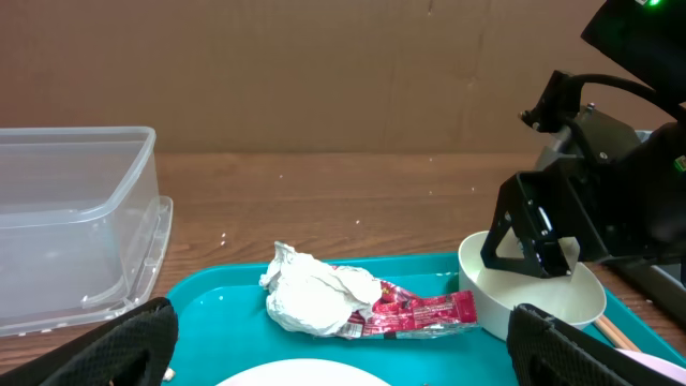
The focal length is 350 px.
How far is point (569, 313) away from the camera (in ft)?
0.946

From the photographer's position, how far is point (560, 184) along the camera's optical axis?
0.208 m

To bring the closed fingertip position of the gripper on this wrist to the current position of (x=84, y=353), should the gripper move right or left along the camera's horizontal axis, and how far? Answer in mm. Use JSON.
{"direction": "left", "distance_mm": 47}

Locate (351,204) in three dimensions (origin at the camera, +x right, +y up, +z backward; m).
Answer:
(0.009, -0.013, -0.477)

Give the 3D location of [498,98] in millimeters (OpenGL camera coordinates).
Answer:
(279, 174, -625)

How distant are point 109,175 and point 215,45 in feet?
0.798

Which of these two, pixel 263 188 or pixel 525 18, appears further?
pixel 525 18

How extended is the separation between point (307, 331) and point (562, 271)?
0.180 meters

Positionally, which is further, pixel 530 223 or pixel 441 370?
pixel 441 370

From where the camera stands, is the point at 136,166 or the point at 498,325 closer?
the point at 498,325

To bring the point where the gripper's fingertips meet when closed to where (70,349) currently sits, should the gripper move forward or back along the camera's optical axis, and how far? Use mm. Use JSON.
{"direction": "back", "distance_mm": 31}

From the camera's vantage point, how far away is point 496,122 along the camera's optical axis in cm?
64.9

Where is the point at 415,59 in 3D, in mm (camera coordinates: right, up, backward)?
(116, 220, -567)

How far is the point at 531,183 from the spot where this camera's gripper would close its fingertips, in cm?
17.8

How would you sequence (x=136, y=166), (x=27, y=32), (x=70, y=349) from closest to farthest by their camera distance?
(x=70, y=349)
(x=136, y=166)
(x=27, y=32)

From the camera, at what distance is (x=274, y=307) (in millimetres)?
272

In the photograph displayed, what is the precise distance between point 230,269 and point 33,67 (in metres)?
0.456

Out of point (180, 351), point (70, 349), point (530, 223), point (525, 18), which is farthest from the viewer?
point (525, 18)

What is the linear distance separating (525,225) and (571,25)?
54.6 cm

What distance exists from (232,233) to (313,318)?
0.182m

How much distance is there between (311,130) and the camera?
600mm

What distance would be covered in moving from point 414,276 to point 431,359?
9.5 centimetres

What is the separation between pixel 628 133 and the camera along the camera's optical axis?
23.0cm

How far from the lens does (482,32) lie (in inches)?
22.13

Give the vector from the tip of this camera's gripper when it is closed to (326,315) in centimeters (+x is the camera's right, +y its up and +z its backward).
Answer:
(-1.3, -5.9, -17.0)

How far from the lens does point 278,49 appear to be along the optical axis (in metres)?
0.529

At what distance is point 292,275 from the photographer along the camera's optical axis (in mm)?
279
